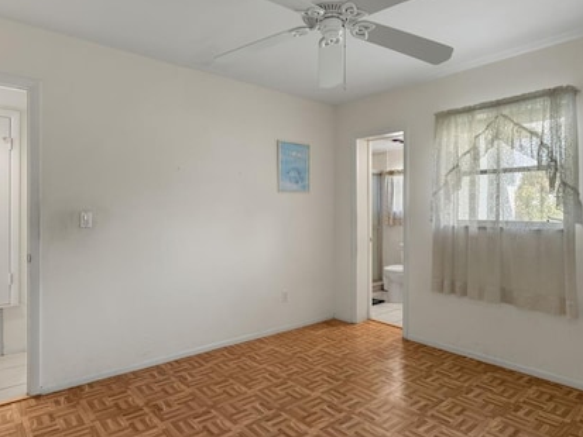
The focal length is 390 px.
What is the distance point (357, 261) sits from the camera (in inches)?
173

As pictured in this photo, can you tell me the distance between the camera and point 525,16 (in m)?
2.42

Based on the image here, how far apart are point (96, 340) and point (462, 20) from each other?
11.2 ft

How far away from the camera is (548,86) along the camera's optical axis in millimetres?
2831

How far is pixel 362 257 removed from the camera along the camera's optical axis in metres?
4.43

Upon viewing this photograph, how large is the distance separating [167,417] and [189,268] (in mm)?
1300

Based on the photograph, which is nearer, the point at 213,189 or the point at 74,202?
the point at 74,202

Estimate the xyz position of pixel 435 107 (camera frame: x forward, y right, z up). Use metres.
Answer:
(3.55, 1.33, 1.02)

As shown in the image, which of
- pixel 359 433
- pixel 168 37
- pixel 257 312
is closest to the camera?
pixel 359 433

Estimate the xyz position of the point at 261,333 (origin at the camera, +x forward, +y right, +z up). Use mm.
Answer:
(3979, -293, -1157)

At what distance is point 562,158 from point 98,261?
3469 mm

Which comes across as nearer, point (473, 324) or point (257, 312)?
point (473, 324)

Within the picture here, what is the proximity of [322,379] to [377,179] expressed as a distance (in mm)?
4070

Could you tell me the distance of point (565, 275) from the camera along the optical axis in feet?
8.96

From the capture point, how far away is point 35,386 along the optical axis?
2750 mm

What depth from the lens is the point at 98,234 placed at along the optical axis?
298cm

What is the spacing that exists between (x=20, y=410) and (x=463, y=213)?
139 inches

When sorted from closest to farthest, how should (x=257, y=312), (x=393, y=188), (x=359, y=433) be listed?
(x=359, y=433) < (x=257, y=312) < (x=393, y=188)

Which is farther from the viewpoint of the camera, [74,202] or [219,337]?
[219,337]

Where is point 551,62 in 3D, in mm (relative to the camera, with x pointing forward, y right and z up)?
(2813, 1913, 1148)

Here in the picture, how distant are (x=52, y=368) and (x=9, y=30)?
7.56 feet

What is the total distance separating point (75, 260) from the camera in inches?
114

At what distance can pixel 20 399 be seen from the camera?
2.71 meters
